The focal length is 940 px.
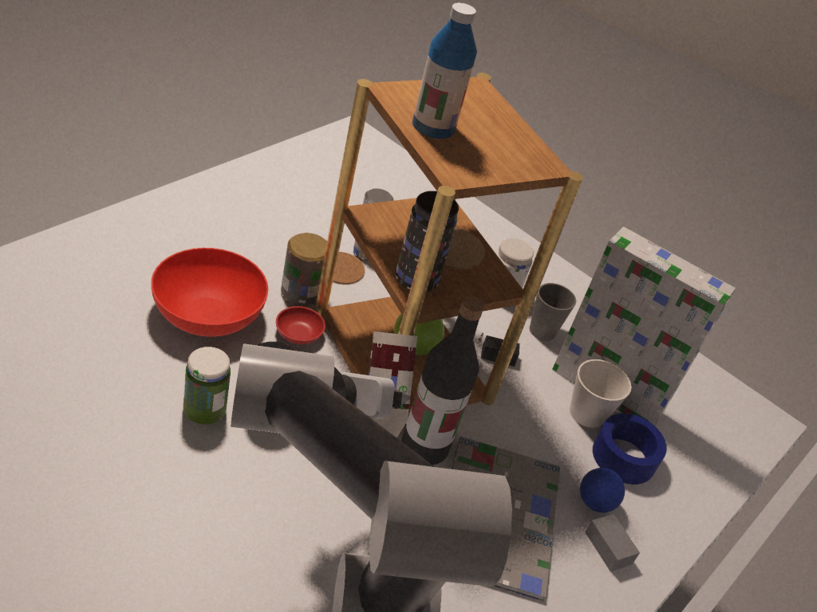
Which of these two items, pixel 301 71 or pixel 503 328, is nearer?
pixel 503 328

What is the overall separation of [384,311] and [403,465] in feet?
2.796

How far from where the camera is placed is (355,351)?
1553 mm

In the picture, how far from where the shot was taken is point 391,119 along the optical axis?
50.02 inches

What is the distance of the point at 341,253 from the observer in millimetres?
1750

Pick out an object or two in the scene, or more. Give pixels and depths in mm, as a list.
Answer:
- box (644, 320): 1482 mm
- cup (550, 310): 1633 mm

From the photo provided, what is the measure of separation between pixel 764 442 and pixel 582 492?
1.344 feet

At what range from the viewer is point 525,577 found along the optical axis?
1302mm

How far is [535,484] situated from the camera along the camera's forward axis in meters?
1.427

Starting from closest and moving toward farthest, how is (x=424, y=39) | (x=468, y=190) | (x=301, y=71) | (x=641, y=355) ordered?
(x=468, y=190) < (x=641, y=355) < (x=301, y=71) < (x=424, y=39)

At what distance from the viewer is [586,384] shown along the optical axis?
157.9 cm

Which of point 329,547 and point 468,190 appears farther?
point 329,547

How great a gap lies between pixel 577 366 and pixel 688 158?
2.353m

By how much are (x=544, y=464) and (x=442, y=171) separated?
52.1cm

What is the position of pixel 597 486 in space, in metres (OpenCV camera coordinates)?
(0.280, 0.267, 1.389)

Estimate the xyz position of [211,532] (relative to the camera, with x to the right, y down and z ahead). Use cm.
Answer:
(-26.5, 30.6, 126.6)

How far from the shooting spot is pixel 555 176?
124.6cm

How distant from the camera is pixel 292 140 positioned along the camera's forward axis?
6.563 feet
